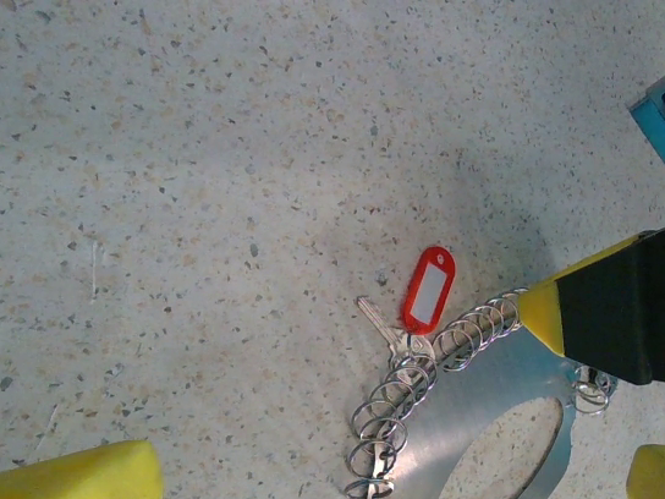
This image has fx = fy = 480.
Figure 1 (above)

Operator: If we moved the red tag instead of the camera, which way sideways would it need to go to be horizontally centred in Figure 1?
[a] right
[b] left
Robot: b
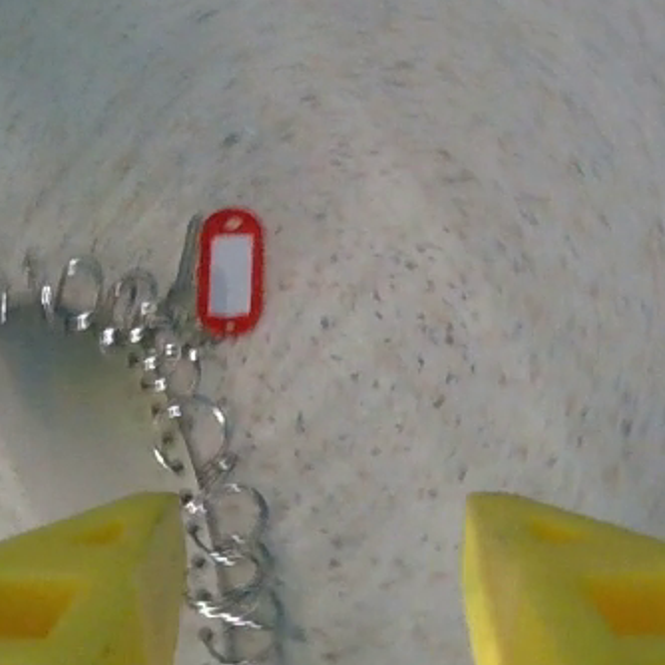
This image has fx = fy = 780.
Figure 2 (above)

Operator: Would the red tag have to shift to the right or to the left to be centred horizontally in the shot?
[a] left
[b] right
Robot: b
